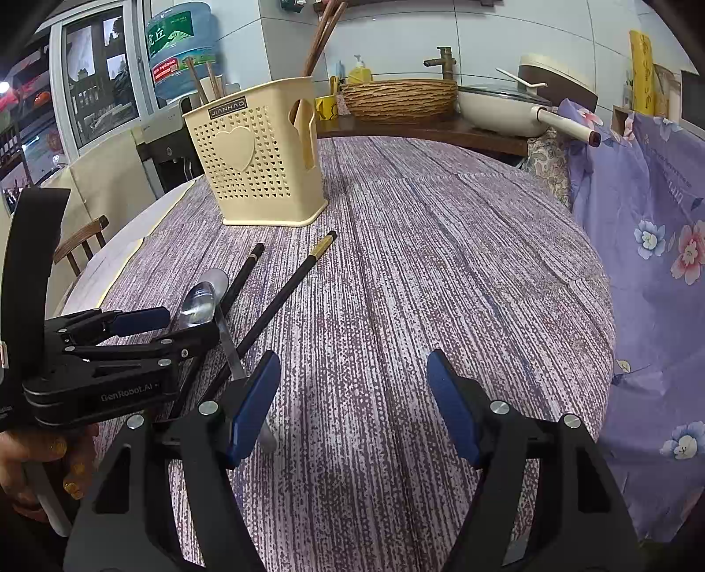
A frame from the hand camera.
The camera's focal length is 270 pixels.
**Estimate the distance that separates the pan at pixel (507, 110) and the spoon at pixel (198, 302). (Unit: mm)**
721 mm or so.

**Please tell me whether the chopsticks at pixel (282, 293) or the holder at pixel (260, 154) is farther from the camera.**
Probably the holder.

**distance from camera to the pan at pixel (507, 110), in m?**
Somewhere near 0.480 m.

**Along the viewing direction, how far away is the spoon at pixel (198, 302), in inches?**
Depth: 7.0 in.

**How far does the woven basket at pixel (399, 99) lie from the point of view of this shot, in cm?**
It's roughly 61.5 cm from the lens.

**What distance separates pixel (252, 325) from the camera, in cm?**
18.4 cm from the camera.

